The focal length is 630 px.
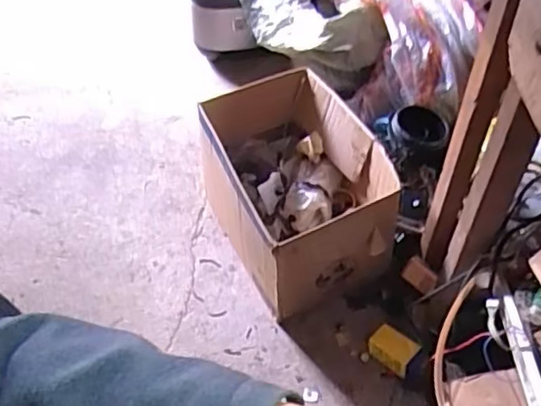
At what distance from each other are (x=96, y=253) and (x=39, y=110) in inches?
16.40

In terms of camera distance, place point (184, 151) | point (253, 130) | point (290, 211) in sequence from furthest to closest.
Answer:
1. point (184, 151)
2. point (253, 130)
3. point (290, 211)

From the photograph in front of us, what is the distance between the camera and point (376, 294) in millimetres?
1170

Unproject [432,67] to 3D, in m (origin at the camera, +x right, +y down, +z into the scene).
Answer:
(0.333, -0.278, 1.270)

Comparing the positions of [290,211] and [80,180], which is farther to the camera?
[80,180]

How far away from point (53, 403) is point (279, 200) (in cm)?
86.1

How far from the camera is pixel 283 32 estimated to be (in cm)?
137.0

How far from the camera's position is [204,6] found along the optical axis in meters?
1.447

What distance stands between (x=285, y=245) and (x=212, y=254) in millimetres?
327

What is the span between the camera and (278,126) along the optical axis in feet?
4.124

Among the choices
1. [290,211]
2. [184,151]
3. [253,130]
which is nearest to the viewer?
[290,211]

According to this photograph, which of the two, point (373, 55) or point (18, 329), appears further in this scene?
point (373, 55)

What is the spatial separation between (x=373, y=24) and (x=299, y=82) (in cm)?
23.2

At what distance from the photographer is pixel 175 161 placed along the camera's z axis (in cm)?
139.2

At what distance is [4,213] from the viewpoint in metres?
1.302

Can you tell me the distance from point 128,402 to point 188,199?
1045mm

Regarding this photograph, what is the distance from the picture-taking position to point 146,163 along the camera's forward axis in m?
1.394

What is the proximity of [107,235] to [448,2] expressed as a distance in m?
0.872

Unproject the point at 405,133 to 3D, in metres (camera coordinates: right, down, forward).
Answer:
(0.271, -0.140, 1.248)

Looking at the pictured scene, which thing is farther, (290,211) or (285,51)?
(285,51)

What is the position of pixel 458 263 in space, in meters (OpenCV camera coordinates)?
(0.285, 0.091, 0.943)

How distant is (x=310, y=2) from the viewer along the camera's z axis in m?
1.450

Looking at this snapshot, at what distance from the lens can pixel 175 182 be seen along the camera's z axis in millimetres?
1365
